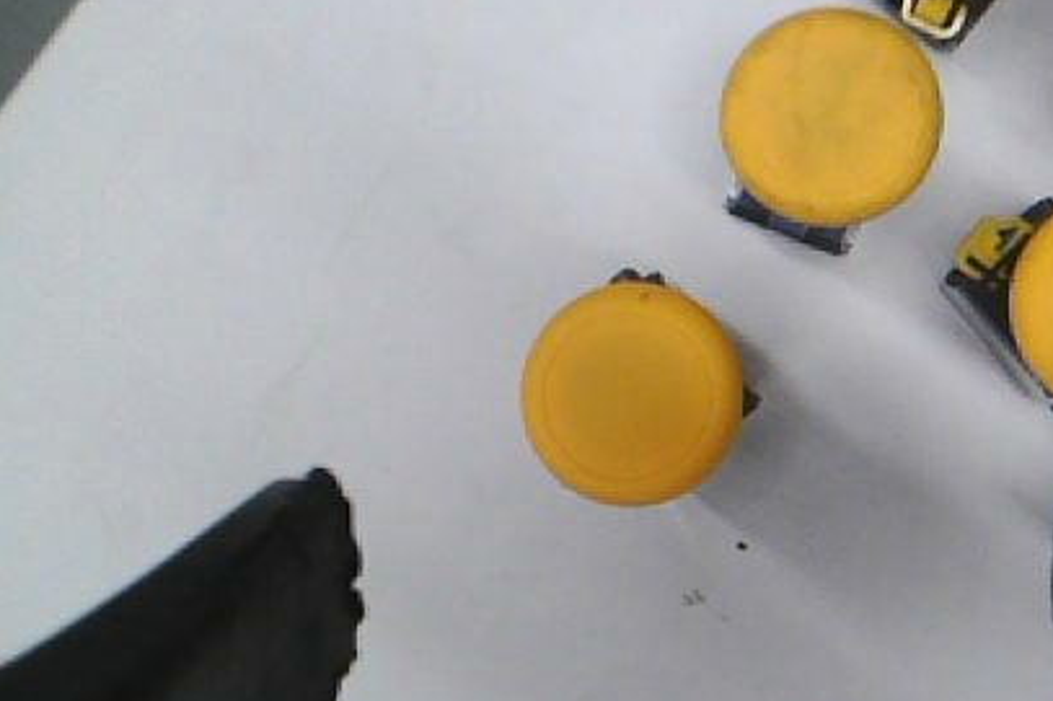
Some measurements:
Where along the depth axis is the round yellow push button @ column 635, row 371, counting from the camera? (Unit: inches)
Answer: 8 inches
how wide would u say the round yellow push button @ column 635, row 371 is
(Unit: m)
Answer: 0.04 meters
